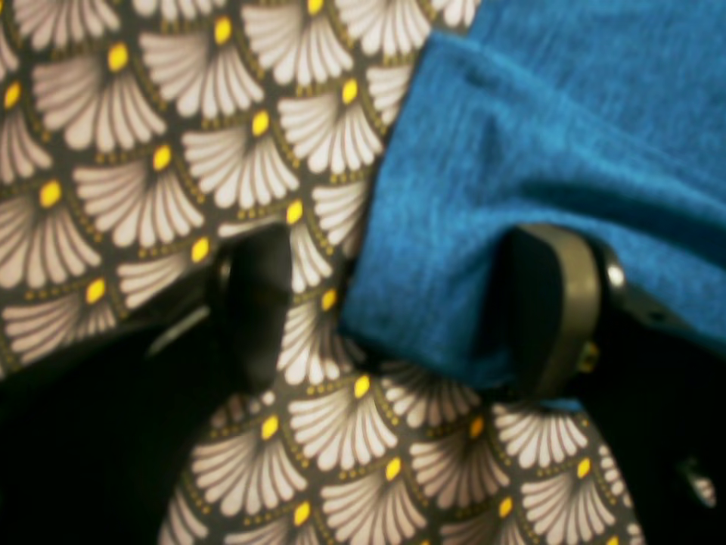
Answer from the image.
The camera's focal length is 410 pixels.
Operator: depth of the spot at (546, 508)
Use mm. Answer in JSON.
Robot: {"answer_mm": 124}
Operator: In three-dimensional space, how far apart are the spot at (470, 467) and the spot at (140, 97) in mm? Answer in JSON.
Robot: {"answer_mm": 143}
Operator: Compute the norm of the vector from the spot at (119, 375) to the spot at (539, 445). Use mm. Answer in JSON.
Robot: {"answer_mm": 117}
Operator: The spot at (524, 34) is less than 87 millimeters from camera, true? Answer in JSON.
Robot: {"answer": false}
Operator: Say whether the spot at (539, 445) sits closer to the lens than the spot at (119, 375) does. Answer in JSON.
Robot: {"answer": false}
